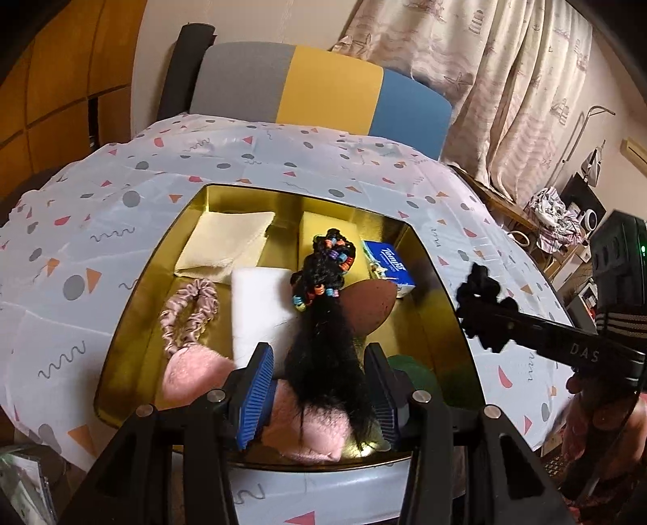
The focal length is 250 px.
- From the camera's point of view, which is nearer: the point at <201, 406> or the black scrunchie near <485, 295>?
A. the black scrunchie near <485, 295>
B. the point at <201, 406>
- B. the point at <201, 406>
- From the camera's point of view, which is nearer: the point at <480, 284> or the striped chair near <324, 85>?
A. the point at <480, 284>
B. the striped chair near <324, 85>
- A. the point at <480, 284>
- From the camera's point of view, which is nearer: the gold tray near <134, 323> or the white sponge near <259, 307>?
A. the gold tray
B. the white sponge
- A. the gold tray
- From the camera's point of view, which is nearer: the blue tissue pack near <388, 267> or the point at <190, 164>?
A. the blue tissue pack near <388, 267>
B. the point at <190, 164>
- A. the blue tissue pack near <388, 267>
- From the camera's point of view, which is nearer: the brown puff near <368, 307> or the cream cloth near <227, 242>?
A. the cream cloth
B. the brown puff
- B. the brown puff
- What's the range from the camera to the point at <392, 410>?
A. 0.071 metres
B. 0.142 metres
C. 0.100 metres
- A. 0.071 metres
